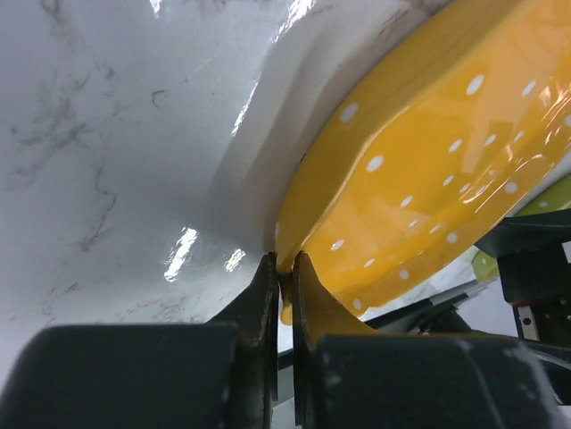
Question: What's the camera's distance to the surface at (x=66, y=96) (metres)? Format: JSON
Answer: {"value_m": 0.067}

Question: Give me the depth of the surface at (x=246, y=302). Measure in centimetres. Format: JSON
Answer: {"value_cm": 9.0}

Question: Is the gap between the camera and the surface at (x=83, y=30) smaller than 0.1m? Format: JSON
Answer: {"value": true}

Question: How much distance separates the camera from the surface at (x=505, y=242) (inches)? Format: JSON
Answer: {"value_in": 11.1}

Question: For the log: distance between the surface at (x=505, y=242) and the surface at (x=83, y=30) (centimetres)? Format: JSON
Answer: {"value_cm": 31.0}

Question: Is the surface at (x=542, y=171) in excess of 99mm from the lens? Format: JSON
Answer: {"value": true}

